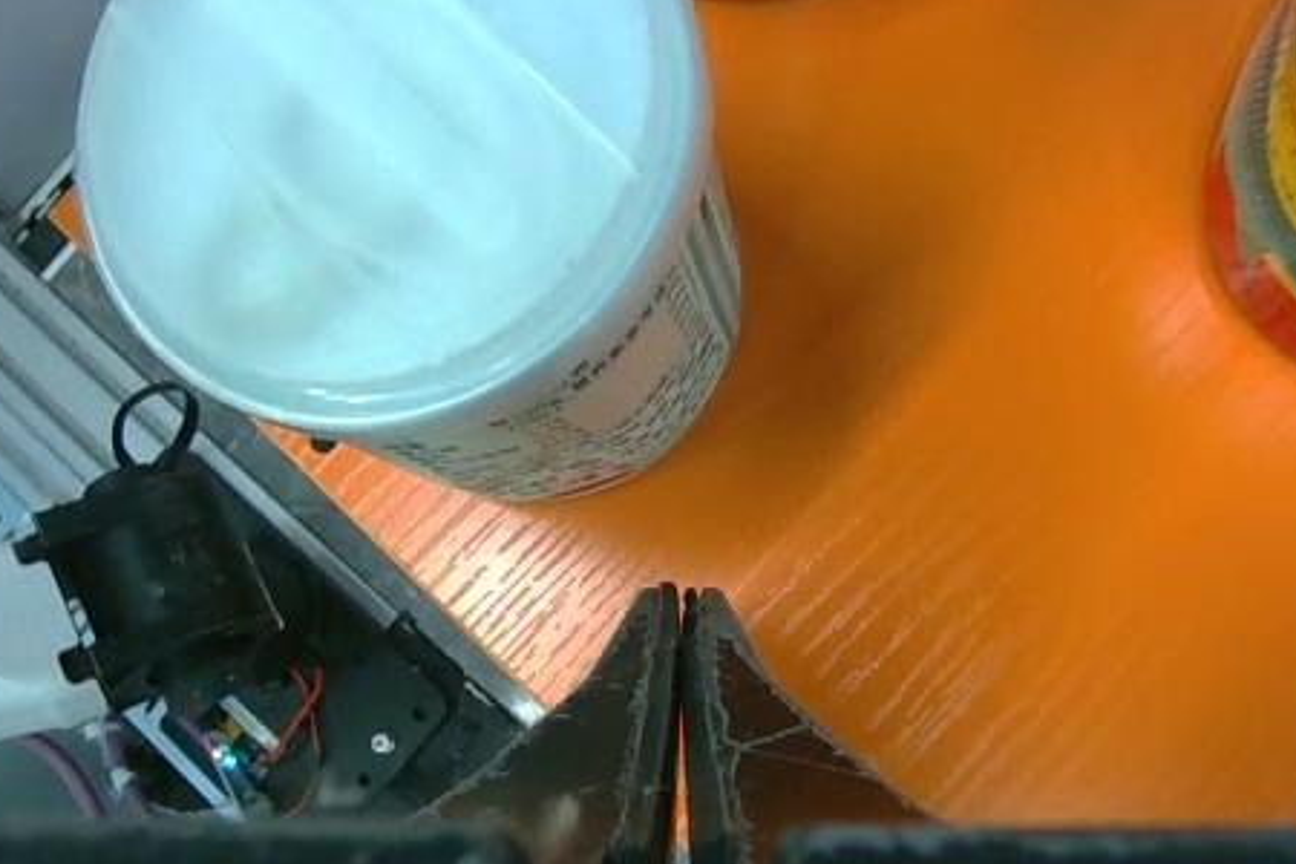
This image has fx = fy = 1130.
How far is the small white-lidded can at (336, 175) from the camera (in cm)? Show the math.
True size ≈ 6.5 cm
Endpoints: (87, 217), (710, 113)
Size in pixels = √((710 - 87)² + (217 - 113)²) = 632 px
Distance = focal length × true size / size in pixels = 1130 × 6.5 / 632 = 11.6 cm
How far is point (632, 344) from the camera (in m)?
0.121
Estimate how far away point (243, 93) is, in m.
0.116
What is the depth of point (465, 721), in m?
0.523
